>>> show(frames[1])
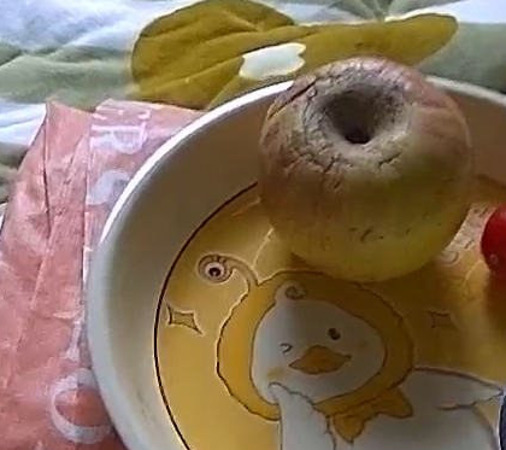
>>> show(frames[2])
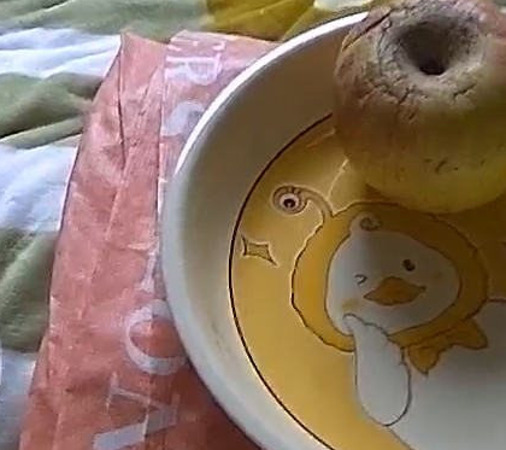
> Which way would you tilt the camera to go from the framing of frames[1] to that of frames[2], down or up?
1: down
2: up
1
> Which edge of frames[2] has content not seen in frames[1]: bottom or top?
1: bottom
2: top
1
